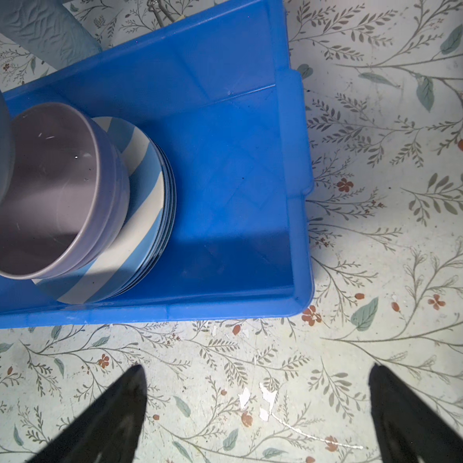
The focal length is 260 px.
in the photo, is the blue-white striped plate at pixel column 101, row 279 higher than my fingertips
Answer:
yes
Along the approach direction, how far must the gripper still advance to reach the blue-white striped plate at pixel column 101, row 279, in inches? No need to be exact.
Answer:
7
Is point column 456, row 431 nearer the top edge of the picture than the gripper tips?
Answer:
no
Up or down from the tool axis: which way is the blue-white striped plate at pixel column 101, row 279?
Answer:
down
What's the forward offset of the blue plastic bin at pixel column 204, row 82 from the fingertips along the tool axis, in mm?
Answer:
269
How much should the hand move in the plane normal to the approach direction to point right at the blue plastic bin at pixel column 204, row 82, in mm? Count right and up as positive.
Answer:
[-58, 92]
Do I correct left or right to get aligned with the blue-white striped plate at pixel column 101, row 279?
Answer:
left
